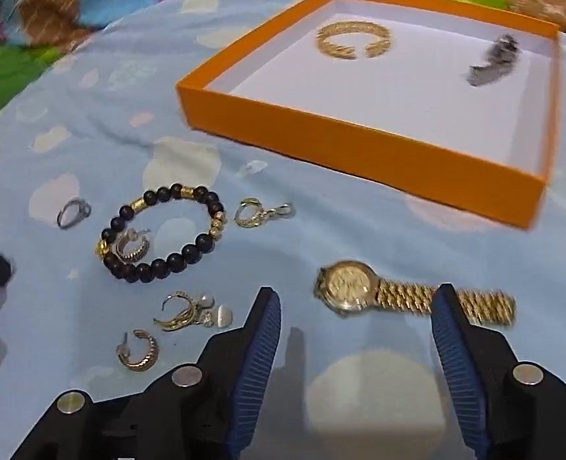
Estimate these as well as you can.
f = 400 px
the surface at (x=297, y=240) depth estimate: 7.1 inches
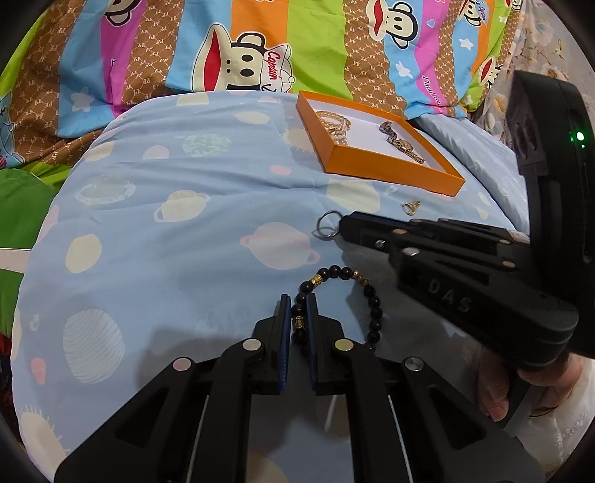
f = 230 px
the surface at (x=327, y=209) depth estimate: 7.3 inches
